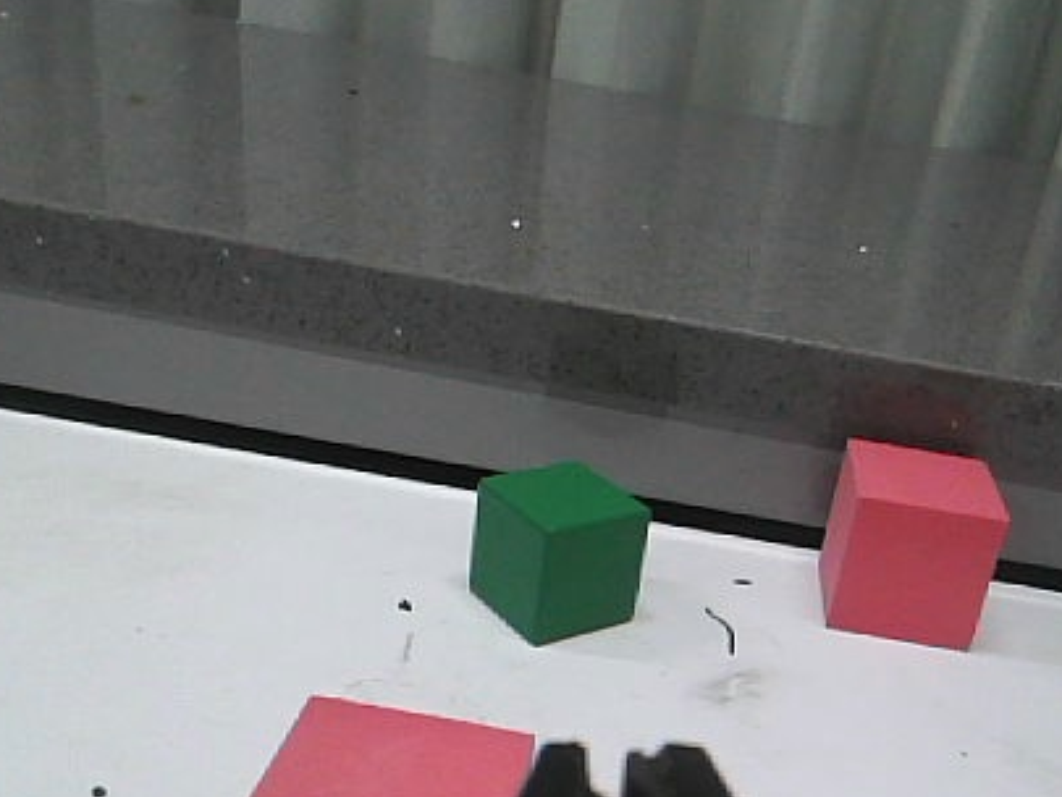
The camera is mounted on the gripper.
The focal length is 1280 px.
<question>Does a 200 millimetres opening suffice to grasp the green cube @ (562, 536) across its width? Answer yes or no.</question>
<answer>yes</answer>
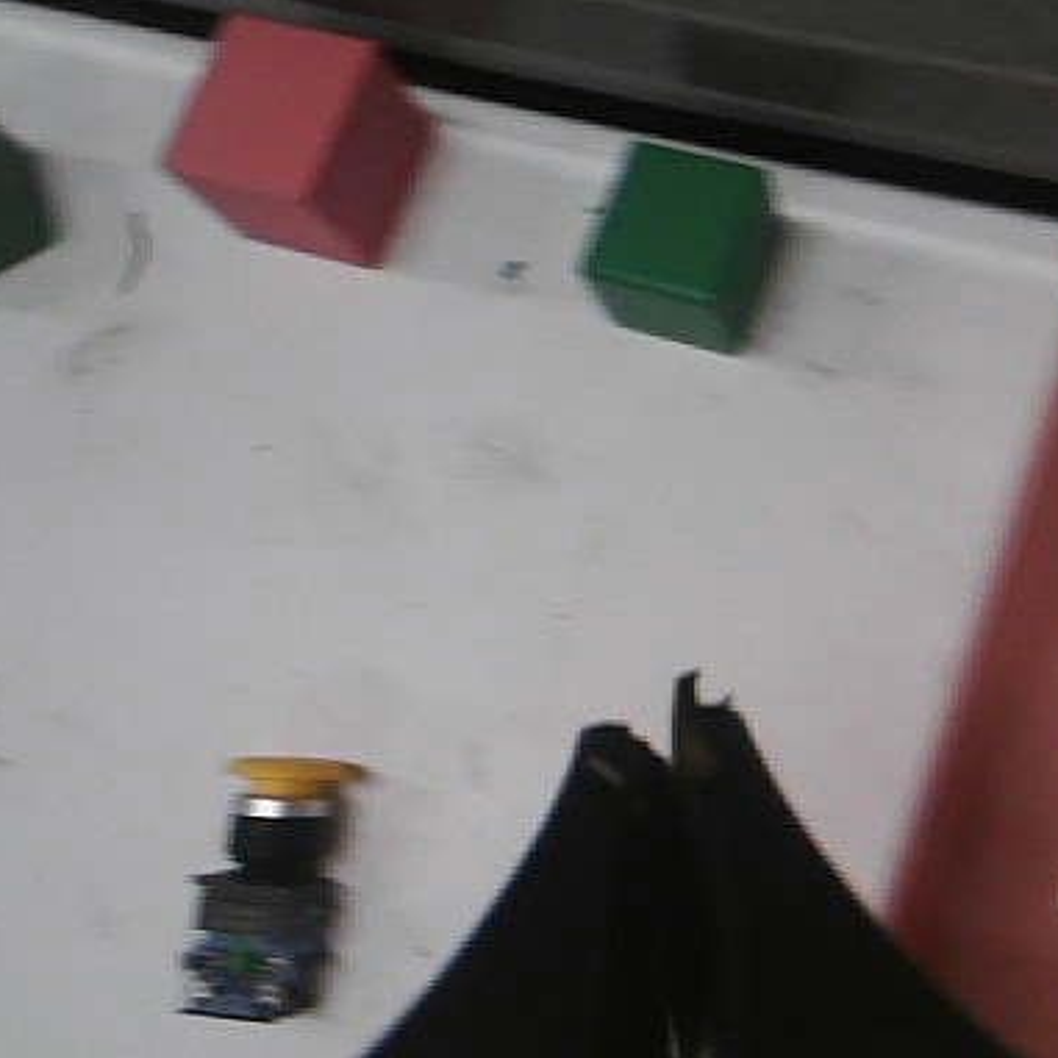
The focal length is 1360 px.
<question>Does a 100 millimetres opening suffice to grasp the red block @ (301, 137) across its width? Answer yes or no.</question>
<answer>yes</answer>
